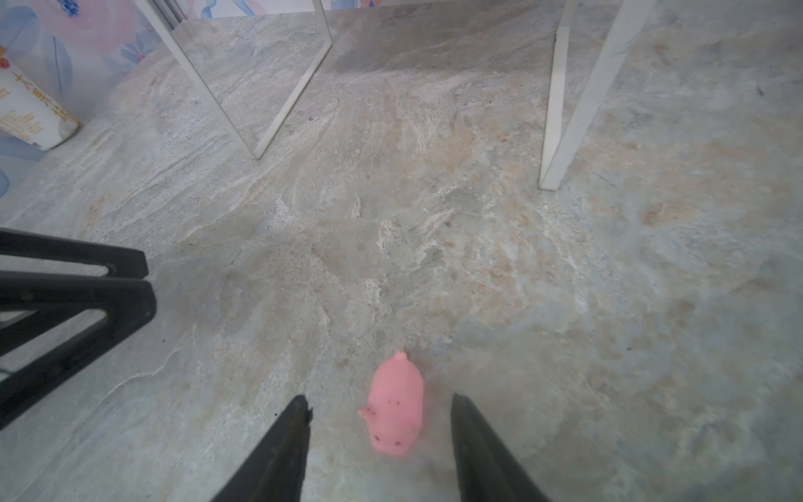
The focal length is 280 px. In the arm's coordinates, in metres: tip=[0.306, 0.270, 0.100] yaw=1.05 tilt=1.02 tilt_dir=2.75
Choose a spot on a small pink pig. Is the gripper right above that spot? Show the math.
Small pink pig: pixel (391, 413)
Spot straight below the gripper: (409, 420)
Error right in the image ≈ -0.010 m
Error up in the image ≈ 0.003 m
Image right, in the arm's axes = (cos(yaw), sin(yaw)) = (cos(1.05), sin(1.05)) = (0.498, 0.867)
Image up, in the arm's axes = (-sin(yaw), cos(yaw)) = (-0.867, 0.498)
Move = error right × image right + error up × image up = -0.010 × (0.498, 0.867) + 0.003 × (-0.867, 0.498) = (-0.008, -0.007) m
Target = tip + move = (0.306, 0.270) + (-0.008, -0.007) = (0.298, 0.263) m
Distance to move = √((-0.008)² + (-0.007)²) = 0.011 m
Lined up (within 0.02 m)? 0.011 < 0.02, so yes
